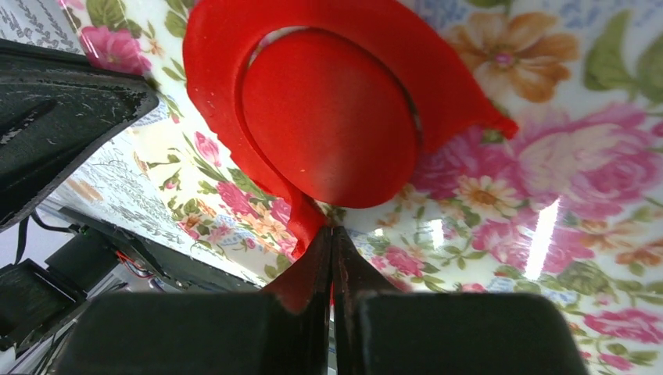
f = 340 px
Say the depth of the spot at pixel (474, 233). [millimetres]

roughly 108 mm

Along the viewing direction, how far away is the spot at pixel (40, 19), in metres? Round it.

roughly 0.16 m

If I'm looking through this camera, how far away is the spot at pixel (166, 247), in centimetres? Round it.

roughly 34 cm

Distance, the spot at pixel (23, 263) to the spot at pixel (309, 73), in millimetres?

roughly 472 mm

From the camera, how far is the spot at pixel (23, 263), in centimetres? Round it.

roughly 39 cm

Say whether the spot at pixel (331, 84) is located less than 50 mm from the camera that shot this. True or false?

false

